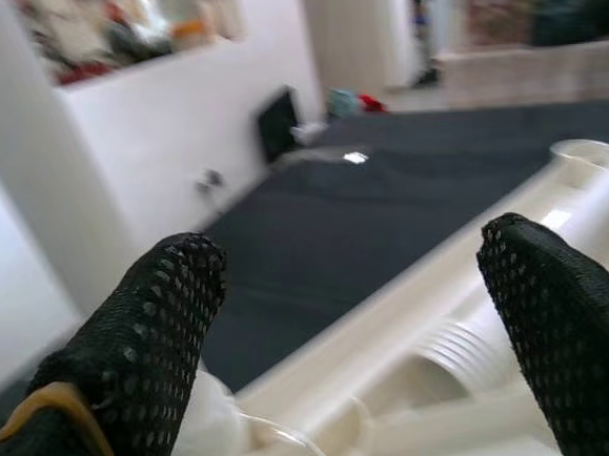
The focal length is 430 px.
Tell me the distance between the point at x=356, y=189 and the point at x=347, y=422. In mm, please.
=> It comes to 355 mm.
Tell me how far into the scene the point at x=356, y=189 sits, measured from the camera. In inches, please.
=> Somewhere near 22.1 in.
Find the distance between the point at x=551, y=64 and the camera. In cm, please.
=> 101.8 cm from the camera.
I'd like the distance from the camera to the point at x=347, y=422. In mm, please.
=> Looks like 251 mm.
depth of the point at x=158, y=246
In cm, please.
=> Roughly 8.6 cm from the viewpoint.
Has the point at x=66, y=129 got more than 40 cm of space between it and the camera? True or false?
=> False.
